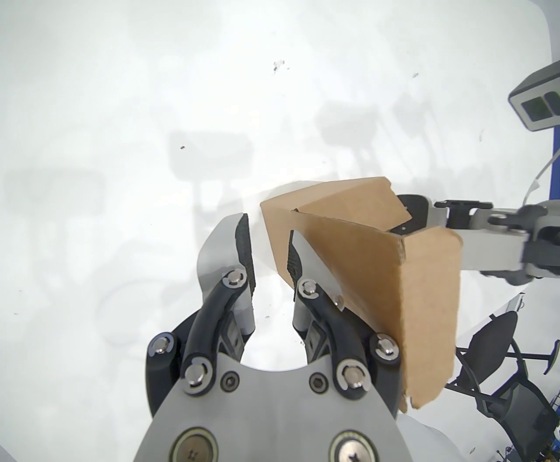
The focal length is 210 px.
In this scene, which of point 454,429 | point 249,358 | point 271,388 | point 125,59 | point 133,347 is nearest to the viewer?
point 271,388

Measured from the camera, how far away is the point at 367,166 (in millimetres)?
237

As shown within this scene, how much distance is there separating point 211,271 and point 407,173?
275 mm

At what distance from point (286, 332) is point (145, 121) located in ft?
0.833

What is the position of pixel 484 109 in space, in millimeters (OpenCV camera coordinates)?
(314, -189, 281)

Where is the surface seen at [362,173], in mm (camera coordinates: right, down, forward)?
(102, -72, 237)

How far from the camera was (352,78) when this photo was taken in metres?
0.210

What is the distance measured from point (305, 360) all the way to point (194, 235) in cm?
21.4

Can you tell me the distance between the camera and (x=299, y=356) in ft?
0.869

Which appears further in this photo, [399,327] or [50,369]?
[50,369]

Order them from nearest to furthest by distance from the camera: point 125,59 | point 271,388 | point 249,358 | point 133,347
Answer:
point 271,388, point 125,59, point 133,347, point 249,358

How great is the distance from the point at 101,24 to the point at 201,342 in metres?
0.229

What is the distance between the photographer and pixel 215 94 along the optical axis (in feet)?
0.570

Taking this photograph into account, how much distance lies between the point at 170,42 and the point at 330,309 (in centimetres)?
22.2

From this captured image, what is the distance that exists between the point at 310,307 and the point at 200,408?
0.151 ft

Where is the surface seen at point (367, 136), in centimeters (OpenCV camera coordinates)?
(10.6, -11.2, 23.0)

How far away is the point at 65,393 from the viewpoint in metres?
0.174

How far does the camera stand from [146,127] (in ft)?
0.528

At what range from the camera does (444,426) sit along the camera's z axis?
205.9 cm

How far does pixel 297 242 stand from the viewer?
11.5 cm

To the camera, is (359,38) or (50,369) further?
(359,38)

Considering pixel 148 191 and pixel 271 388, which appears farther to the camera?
pixel 148 191

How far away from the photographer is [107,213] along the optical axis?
16.2 centimetres
